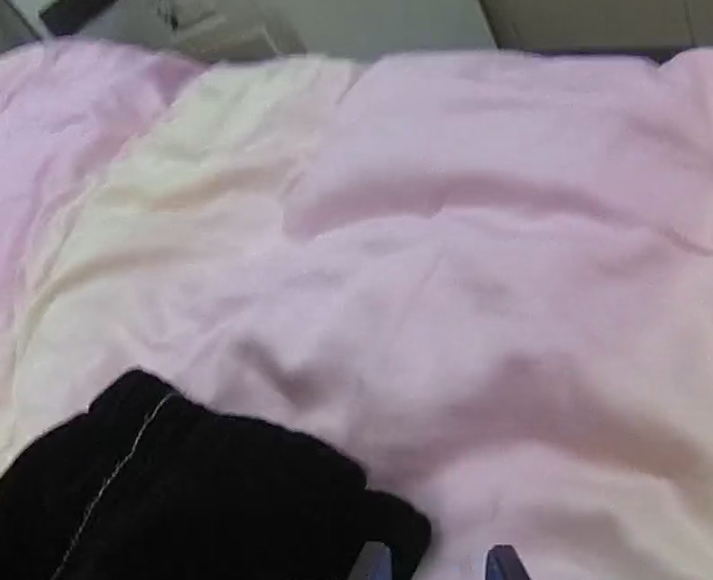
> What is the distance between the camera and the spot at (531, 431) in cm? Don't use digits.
seventeen centimetres
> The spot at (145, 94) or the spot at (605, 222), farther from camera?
the spot at (145, 94)
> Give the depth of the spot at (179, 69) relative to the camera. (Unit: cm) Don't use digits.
fifty-six centimetres
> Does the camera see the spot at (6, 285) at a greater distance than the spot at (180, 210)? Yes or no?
yes
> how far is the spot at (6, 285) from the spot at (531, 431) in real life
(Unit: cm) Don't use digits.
forty centimetres
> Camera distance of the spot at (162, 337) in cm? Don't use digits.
thirty centimetres
